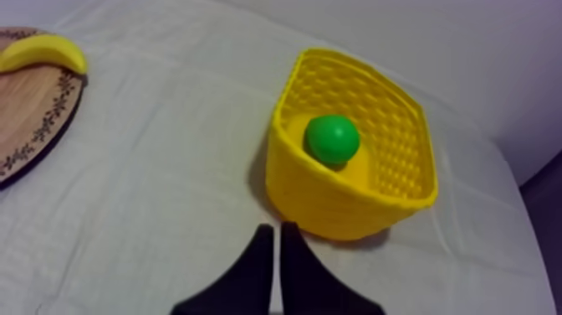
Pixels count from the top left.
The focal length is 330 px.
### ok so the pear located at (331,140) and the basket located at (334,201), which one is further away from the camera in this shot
the pear

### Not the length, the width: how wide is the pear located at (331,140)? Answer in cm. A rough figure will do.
6 cm

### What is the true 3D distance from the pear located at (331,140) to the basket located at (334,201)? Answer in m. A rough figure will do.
0.11 m

